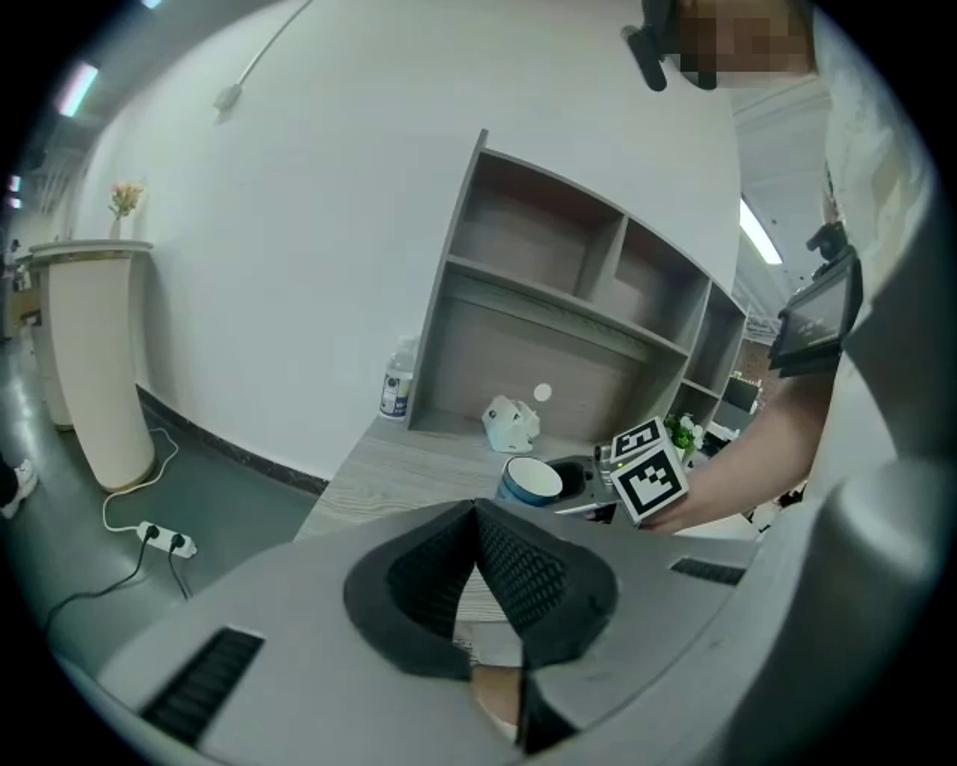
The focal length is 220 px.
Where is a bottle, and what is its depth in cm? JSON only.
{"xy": [398, 386], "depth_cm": 43.4}
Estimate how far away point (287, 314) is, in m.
0.489
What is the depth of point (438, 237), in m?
0.471
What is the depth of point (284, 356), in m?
0.519
